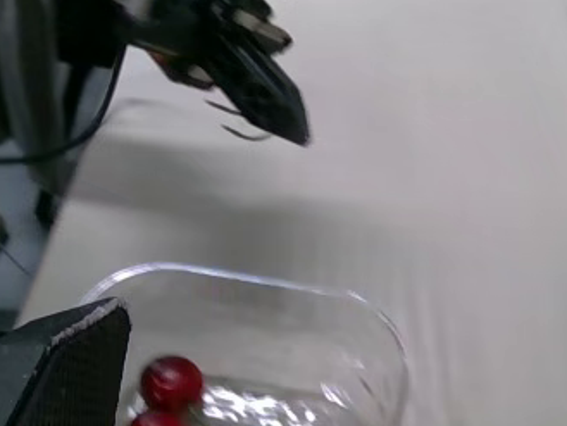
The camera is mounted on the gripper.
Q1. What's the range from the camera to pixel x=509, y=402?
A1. Approximately 354 millimeters.

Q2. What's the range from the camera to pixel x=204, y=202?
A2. Approximately 441 millimeters.

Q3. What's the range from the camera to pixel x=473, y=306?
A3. Approximately 397 millimeters.

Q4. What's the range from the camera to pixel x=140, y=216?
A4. Approximately 430 millimeters.

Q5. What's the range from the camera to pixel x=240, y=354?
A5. Approximately 366 millimeters.

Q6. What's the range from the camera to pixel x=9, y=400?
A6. Approximately 66 millimeters.

